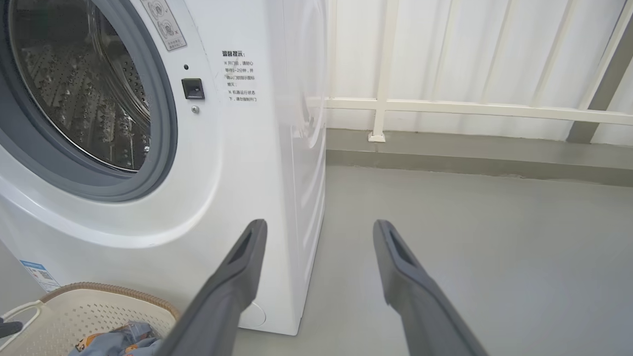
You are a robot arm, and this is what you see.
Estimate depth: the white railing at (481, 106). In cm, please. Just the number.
100.7

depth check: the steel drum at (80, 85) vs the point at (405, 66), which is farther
point at (405, 66)

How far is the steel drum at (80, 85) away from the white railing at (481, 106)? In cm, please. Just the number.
118.5

